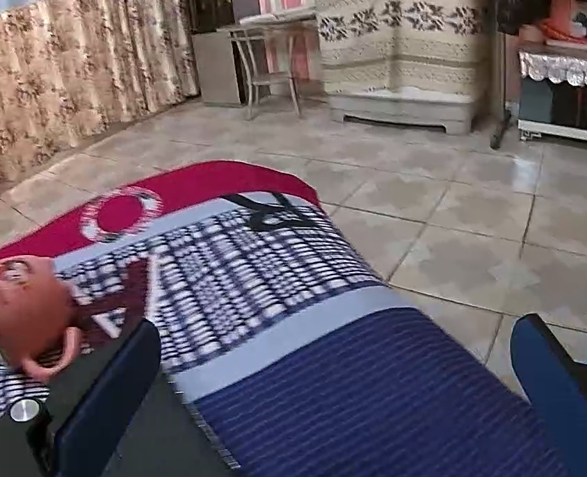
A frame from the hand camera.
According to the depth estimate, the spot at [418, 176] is 1.51 metres from the camera.
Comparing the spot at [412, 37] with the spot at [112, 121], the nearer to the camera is the spot at [412, 37].
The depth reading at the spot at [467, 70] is 1.62 metres.
